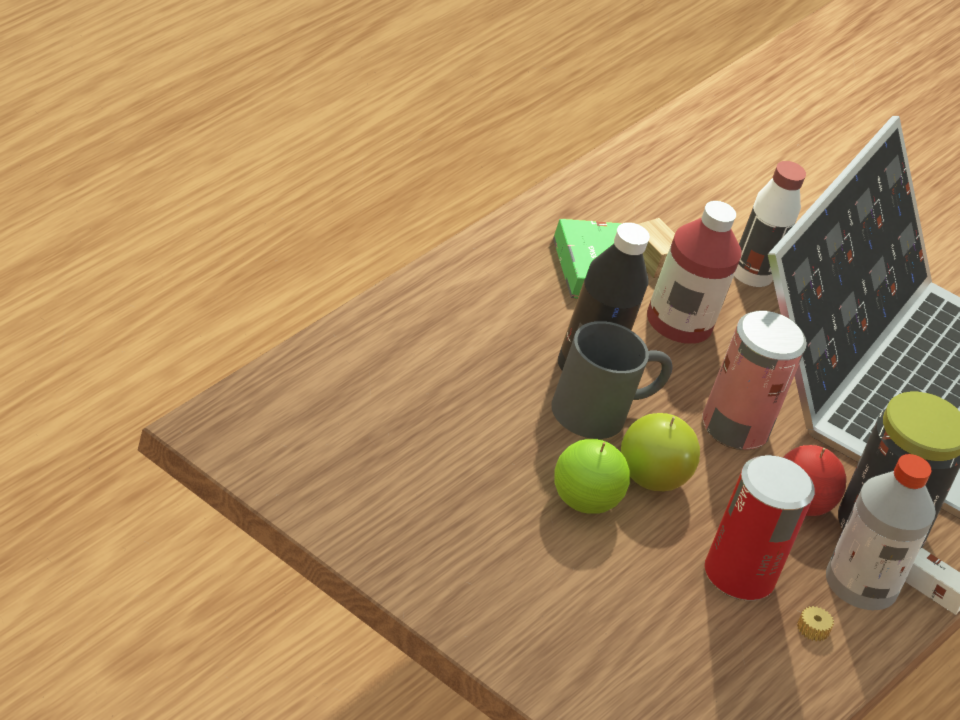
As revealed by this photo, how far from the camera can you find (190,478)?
2785 mm

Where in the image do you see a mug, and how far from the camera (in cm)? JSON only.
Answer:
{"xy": [604, 379], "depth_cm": 288.5}

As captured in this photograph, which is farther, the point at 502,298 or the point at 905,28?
the point at 905,28

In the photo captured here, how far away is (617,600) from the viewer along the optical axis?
2778mm

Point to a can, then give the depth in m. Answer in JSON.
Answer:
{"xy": [759, 527], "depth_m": 2.756}

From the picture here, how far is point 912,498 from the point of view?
2782mm

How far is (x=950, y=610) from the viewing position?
2.871 meters

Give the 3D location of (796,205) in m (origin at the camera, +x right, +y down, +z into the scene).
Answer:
(0.309, -0.151, 3.110)

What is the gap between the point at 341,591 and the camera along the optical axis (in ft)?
8.936

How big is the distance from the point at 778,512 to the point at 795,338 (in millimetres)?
232

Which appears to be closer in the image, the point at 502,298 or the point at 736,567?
the point at 736,567

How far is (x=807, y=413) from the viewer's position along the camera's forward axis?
9.832 ft

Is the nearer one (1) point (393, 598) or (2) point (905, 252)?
(1) point (393, 598)

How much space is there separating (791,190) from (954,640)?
0.888 meters

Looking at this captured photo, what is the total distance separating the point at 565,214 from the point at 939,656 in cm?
88.7

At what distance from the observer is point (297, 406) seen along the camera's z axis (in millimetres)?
2866

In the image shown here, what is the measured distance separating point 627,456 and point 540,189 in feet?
1.390

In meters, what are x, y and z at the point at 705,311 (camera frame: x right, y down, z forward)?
(0.215, -0.046, 3.047)

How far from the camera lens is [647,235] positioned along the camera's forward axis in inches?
114.50
